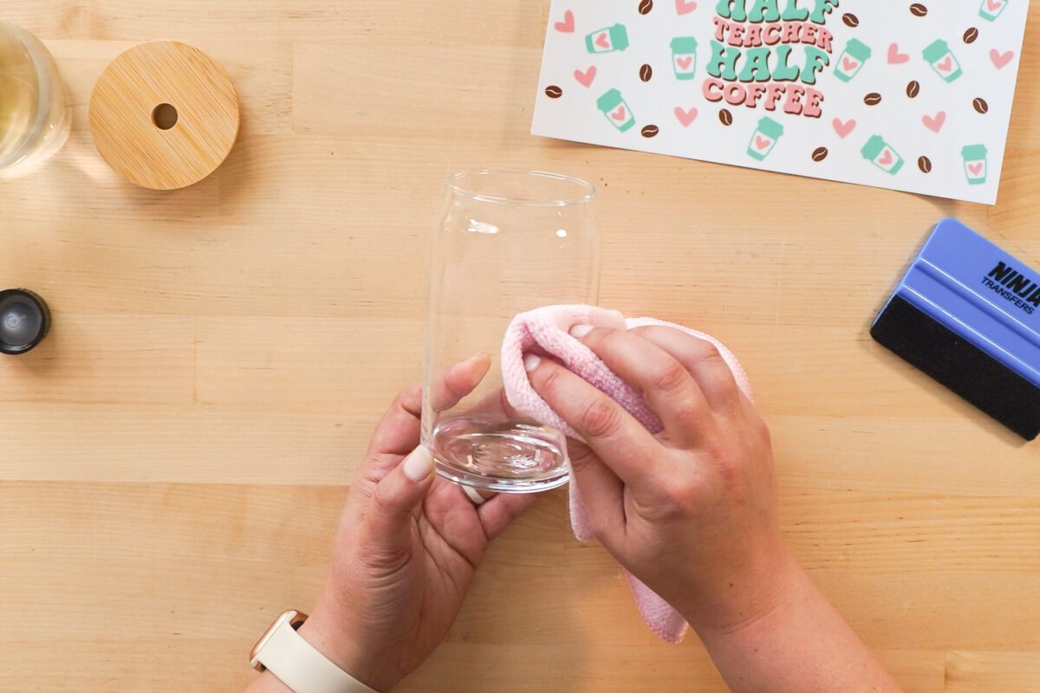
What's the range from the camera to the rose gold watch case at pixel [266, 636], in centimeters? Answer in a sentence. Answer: From the lens, the rose gold watch case at pixel [266, 636] is about 45.4cm away.
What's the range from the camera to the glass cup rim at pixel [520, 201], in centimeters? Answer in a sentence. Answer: From the lens, the glass cup rim at pixel [520, 201] is about 40.6cm away.
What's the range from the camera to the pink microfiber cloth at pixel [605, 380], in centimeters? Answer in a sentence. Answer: From the lens, the pink microfiber cloth at pixel [605, 380] is about 37.0cm away.
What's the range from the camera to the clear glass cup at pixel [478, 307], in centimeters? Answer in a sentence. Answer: From the lens, the clear glass cup at pixel [478, 307] is about 41.5cm away.
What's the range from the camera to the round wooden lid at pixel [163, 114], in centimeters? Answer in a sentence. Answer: From the lens, the round wooden lid at pixel [163, 114] is about 47.0cm away.
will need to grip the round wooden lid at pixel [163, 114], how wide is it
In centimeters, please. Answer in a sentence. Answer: The estimated width of the round wooden lid at pixel [163, 114] is 6.9cm.
